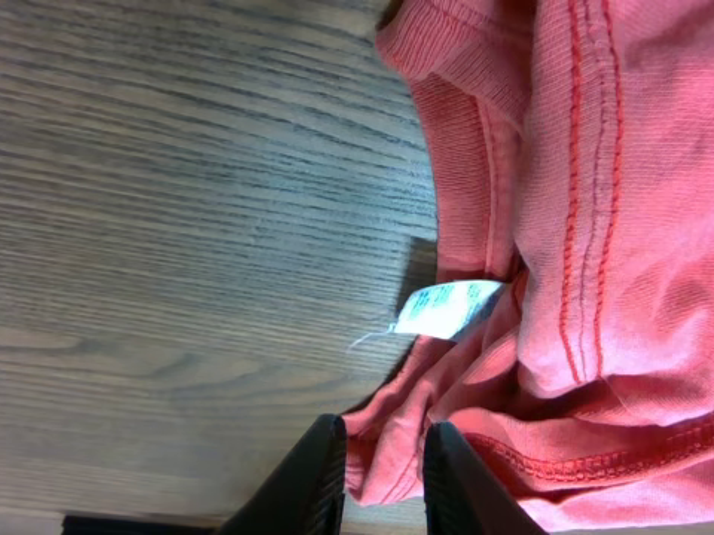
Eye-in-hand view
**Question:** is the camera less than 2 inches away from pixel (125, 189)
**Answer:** no

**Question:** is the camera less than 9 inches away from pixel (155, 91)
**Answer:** yes

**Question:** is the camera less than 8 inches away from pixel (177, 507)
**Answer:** no

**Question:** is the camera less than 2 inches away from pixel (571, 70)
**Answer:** no

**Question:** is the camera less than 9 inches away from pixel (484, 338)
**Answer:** yes

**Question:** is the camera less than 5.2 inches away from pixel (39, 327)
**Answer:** no

